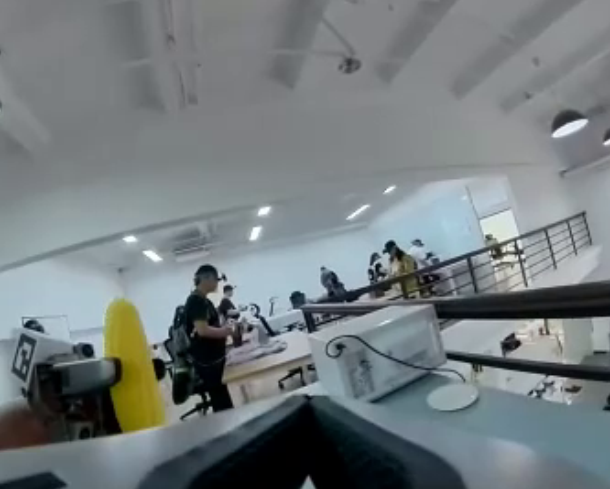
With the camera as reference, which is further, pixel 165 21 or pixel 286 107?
pixel 286 107

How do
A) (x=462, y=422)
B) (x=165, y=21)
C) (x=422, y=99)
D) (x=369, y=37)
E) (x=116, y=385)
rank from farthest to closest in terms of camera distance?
(x=422, y=99) > (x=369, y=37) > (x=165, y=21) > (x=462, y=422) > (x=116, y=385)

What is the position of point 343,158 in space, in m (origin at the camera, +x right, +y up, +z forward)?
(0.427, 0.967, 3.003)

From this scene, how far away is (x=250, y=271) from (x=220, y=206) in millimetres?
2563

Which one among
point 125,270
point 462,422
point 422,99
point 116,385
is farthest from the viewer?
point 125,270

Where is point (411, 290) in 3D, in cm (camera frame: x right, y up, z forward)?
(129.0, -55.6, 319.1)

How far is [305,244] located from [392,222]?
179.3 cm

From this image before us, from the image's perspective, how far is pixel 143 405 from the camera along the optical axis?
21.9cm

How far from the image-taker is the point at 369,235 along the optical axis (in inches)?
215.08

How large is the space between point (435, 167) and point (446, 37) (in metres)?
1.650

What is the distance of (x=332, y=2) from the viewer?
2001 millimetres

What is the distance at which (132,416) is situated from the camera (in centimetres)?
21.2

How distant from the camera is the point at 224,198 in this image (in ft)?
8.450

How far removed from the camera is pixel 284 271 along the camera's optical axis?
5.093 meters

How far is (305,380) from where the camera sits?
318.0 cm

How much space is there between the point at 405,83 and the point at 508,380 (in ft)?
14.226

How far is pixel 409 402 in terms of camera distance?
74.6 centimetres

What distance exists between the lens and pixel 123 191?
231.4 cm

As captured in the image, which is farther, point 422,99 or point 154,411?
point 422,99

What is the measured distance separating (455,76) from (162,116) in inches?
155.51

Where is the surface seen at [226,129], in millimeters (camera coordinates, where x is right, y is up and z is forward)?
(-811, 1184, 2678)

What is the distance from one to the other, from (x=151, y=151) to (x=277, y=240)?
9.927 ft

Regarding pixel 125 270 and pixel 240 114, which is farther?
pixel 125 270
